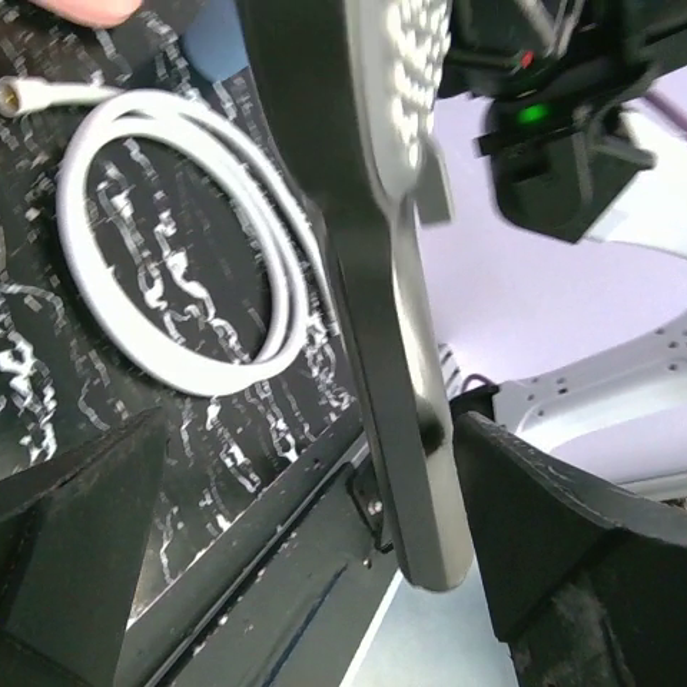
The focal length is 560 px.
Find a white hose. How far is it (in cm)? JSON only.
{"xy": [185, 125], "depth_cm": 50.4}
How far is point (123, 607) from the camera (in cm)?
11.6
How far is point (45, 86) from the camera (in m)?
0.388
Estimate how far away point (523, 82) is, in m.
0.252
